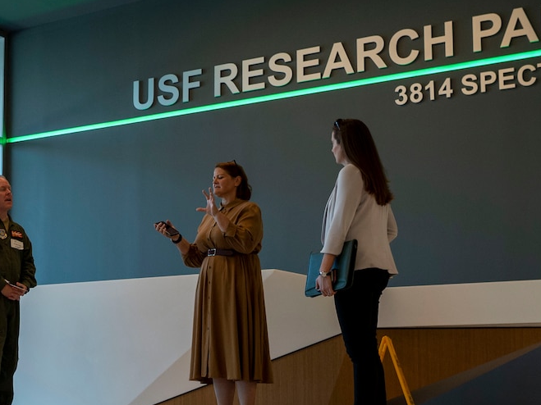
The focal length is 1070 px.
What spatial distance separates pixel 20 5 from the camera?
9.57m

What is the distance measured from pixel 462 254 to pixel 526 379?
38.1 inches

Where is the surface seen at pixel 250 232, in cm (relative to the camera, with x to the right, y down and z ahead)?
(-11, 15, 541)

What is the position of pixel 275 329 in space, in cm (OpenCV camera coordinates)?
(2, 74, 630)

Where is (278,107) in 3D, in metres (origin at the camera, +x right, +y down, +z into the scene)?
(0.05, -0.78, 8.88)

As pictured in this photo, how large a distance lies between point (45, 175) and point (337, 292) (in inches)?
229

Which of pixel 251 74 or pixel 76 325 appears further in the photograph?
pixel 251 74

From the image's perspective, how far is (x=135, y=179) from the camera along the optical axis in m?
9.31

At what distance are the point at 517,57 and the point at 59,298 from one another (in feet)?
12.2

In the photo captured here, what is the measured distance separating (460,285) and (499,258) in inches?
87.6

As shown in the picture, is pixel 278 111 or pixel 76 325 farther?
pixel 278 111

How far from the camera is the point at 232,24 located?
919cm

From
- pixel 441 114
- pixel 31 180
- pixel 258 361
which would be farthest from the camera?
pixel 31 180

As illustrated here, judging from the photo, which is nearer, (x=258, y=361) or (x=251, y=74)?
(x=258, y=361)

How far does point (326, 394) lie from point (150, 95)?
406cm

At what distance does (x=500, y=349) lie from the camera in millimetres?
5923

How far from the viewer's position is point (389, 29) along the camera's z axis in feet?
28.1

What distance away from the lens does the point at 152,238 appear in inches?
360

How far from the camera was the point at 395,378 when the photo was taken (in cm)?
614

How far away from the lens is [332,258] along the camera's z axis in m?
4.47

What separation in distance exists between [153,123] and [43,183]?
1264 millimetres

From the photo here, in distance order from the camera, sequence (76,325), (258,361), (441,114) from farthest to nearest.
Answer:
(441,114)
(76,325)
(258,361)

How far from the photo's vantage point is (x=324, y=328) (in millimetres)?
6192
